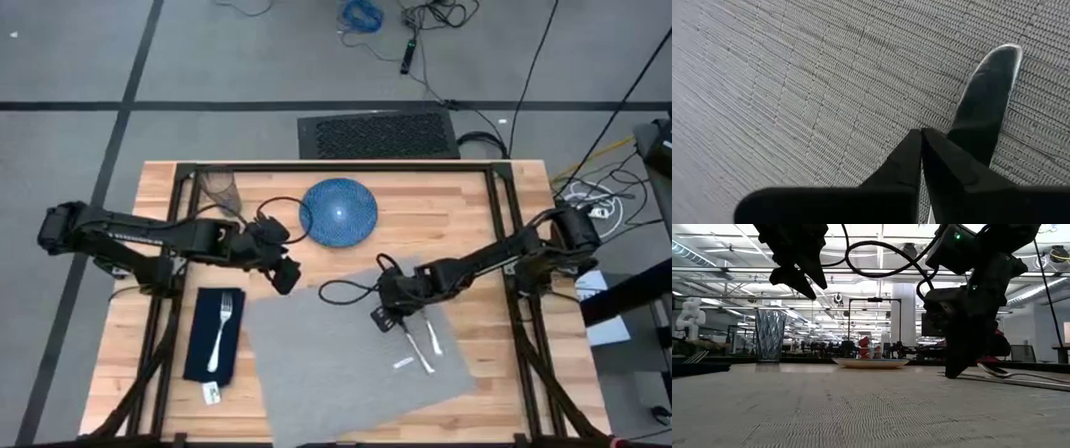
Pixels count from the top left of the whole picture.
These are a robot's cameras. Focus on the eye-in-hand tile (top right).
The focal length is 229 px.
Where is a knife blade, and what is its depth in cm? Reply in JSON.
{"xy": [985, 104], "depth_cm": 9.7}
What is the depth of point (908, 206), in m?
0.036
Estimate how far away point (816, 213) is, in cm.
3.5
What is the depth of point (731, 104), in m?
0.160
